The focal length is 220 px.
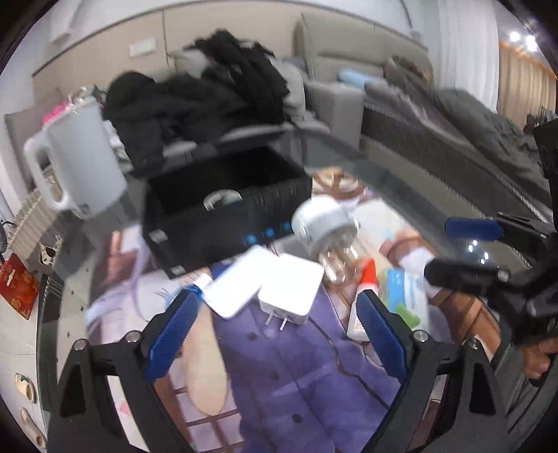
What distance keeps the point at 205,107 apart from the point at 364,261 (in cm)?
80.9

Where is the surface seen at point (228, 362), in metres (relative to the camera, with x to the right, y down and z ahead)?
(-0.041, 0.108, 0.149)

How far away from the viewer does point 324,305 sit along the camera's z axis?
0.186m

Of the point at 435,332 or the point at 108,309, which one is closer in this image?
the point at 435,332

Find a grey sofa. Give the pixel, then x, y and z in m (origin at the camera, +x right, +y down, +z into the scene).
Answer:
(331, 101), at (0.233, -0.559, 0.778)

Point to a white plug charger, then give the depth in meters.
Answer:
[291,289], 0.175 meters

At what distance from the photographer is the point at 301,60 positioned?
3.456 ft

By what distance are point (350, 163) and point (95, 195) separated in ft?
1.674

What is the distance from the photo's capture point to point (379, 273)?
0.207 meters

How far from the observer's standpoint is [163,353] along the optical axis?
66 millimetres

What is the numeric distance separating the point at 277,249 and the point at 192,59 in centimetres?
107.2

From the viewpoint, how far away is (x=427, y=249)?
227mm

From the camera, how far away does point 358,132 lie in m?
0.918

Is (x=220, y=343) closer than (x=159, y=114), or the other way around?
(x=220, y=343)

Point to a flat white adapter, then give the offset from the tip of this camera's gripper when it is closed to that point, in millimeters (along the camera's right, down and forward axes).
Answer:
[237, 289], offset (-37, 20, 63)

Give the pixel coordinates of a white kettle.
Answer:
(77, 160)

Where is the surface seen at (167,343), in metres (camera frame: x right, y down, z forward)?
(-0.045, 0.046, 0.071)

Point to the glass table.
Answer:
(352,164)

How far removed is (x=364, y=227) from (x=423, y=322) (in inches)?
5.67

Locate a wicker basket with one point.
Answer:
[31, 216]

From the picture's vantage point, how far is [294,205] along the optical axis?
224mm

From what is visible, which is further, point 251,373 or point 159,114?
point 159,114

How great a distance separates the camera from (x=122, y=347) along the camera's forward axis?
0.180 feet
